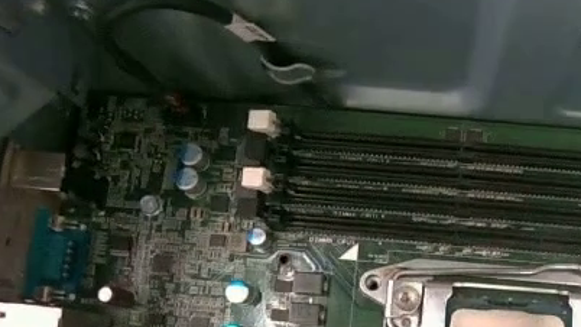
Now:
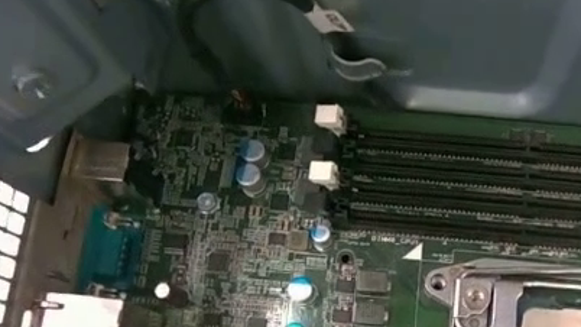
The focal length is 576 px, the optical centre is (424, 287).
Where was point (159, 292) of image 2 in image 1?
[102, 296]
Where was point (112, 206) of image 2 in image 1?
[57, 209]
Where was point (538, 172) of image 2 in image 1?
[472, 173]
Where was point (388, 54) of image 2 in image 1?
[318, 57]
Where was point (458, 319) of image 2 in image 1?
[390, 318]
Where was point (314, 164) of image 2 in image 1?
[245, 170]
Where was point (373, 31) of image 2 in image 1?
[300, 37]
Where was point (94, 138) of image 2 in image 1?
[32, 147]
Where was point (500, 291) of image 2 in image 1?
[431, 292]
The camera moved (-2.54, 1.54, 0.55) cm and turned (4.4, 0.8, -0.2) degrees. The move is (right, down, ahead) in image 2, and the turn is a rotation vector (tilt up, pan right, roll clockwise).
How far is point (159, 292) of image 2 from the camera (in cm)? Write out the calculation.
Same point in image 1: (102, 296)
Lens distortion: small
With the camera's turn undone = (102, 296) rotated by (-4.4, -0.8, 0.2) degrees = (90, 339)
Shift in x = 90 - 159 = -69 px
Pixels from centre = 90 - 424 = -334 px
Depth = (focal length · move right - pixels from centre · move ahead) / shift = (576 · (-2.54) - (-334) · 0.55) / (-69) = (-1463.04 - (-183.7)) / (-69) = -1279.34 / (-69) = 18.5 cm
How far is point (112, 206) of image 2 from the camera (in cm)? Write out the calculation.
Same point in image 1: (57, 209)
Lens distortion: small
With the camera's turn undone = (57, 209) rotated by (-4.4, -0.8, 0.2) degrees = (49, 252)
Shift in x = 49 - 112 = -63 px
Pixels from centre = 49 - 424 = -375 px
Depth = (focal length · move right - pixels from centre · move ahead) / shift = (576 · (-2.54) - (-375) · 0.55) / (-63) = (-1463.04 - (-206.25)) / (-63) = -1256.79 / (-63) = 19.9 cm
